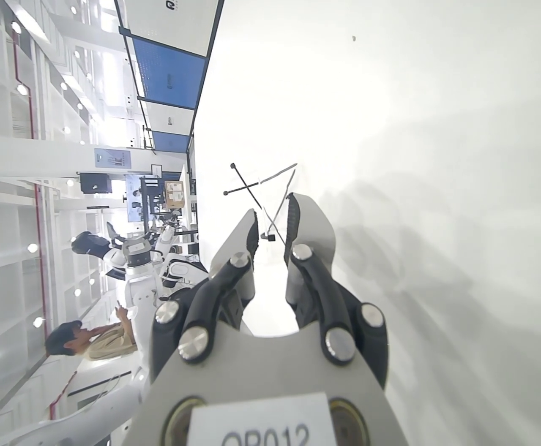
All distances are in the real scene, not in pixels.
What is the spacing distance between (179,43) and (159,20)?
0.32m

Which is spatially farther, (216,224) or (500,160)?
(216,224)

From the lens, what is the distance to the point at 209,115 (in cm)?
50.3

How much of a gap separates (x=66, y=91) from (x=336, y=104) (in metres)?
7.33

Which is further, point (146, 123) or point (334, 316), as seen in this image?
point (146, 123)

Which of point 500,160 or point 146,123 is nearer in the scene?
point 500,160

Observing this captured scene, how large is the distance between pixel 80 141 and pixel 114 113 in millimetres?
1107

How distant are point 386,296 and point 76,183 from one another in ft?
23.20

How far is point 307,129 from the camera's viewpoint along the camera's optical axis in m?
0.16

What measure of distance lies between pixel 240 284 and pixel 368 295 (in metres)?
0.08

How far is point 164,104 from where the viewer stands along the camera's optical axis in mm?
3608

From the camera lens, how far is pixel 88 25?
4.11m

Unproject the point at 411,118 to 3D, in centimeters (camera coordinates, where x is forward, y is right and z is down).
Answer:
(9.0, 6.5, -4.5)

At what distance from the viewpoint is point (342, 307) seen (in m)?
0.06

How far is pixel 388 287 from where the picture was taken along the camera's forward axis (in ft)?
0.34

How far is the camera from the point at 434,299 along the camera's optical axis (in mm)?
86

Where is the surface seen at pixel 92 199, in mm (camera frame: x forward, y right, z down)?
(5064, -4899, -371)

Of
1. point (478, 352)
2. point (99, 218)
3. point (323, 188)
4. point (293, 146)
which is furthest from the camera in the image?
point (99, 218)

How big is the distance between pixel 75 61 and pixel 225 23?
6.90 meters

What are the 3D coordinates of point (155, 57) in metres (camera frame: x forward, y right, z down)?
(2.622, -1.647, -2.179)

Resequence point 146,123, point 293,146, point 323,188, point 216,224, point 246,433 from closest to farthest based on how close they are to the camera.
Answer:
point 246,433, point 323,188, point 293,146, point 216,224, point 146,123

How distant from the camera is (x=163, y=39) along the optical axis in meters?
2.38

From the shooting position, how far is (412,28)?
0.09 m
